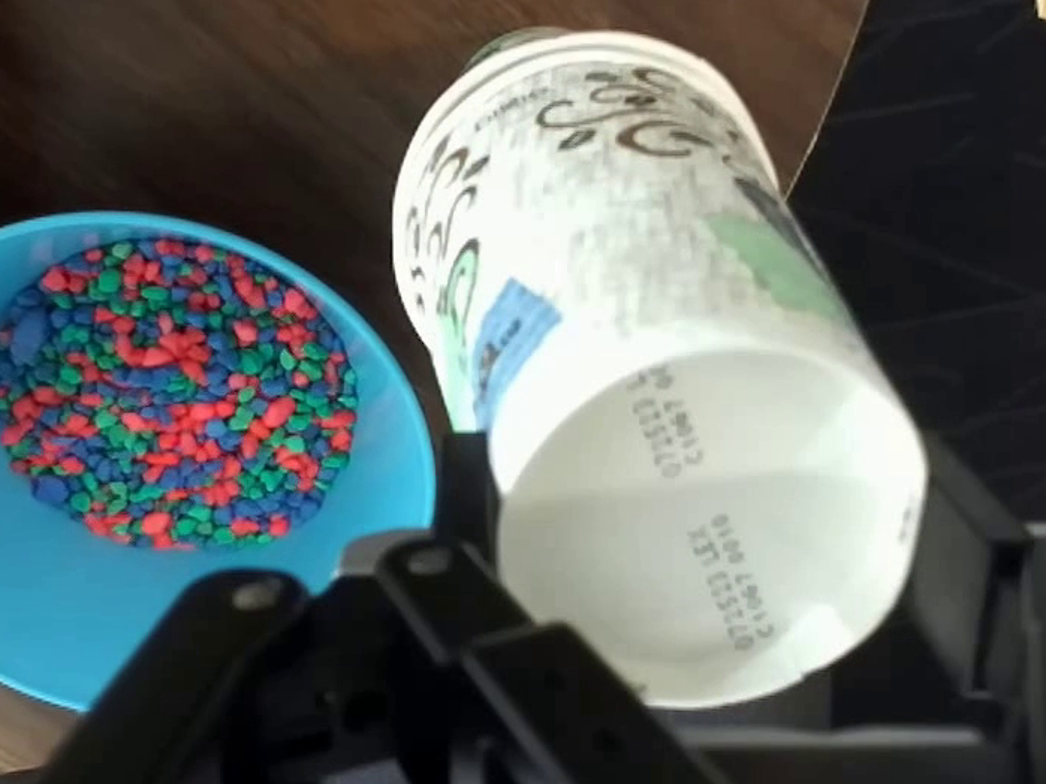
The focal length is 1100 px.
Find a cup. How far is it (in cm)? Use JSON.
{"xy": [626, 308], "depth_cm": 14.8}
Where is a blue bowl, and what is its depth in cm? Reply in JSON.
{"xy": [41, 600], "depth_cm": 36.7}
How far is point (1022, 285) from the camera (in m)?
1.544
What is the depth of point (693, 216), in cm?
16.5
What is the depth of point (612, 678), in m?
0.095
